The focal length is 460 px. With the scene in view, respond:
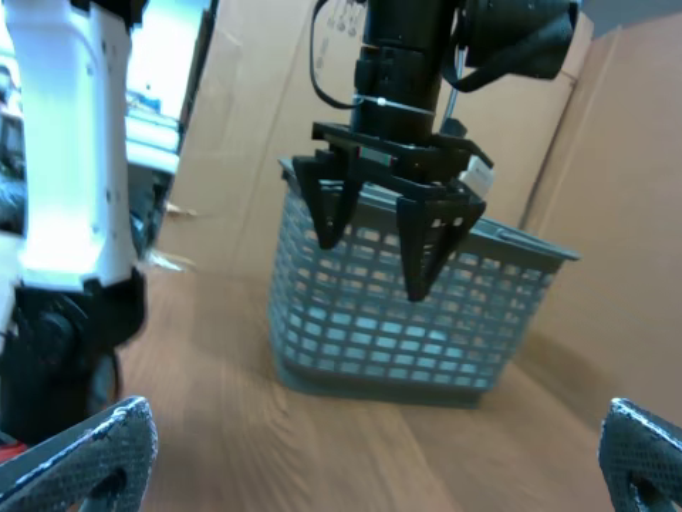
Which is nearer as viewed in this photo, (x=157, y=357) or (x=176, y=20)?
(x=157, y=357)

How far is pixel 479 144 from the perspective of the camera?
105.6 cm

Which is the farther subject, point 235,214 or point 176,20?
point 176,20

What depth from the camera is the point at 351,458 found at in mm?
511

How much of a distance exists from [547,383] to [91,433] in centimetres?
94.3

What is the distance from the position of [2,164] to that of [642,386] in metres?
3.968

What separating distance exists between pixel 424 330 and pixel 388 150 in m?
0.403

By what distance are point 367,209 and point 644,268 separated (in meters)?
0.541

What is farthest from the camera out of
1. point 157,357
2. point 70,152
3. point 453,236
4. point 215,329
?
point 215,329

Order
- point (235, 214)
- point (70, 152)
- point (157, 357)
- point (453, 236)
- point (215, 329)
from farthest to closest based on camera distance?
point (235, 214), point (215, 329), point (157, 357), point (70, 152), point (453, 236)

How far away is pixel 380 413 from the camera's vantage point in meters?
0.621

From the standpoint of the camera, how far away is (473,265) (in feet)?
1.984

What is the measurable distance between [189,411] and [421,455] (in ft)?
0.900

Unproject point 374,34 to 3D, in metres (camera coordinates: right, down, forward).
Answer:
(0.021, -0.135, 0.280)

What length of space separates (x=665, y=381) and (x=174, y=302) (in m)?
0.771

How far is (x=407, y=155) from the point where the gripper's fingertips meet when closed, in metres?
0.197

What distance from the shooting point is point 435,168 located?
28.0cm

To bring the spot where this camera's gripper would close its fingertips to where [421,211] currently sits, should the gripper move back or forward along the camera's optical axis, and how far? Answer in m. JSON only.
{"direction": "forward", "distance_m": 0.171}

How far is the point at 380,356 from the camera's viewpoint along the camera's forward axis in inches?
24.67

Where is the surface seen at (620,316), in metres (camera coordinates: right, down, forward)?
(0.491, 0.106, 0.772)

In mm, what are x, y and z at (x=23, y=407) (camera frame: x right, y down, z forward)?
(-247, 118, 378)

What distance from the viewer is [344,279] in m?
0.569

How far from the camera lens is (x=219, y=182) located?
0.918 m

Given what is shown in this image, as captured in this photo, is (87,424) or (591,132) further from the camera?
(591,132)

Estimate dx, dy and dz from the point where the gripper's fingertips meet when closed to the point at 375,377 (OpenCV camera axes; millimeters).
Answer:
(43, 134, 545)

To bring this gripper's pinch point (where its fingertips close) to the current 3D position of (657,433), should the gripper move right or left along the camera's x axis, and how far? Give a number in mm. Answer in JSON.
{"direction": "right", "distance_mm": 45}

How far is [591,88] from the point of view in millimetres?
1005
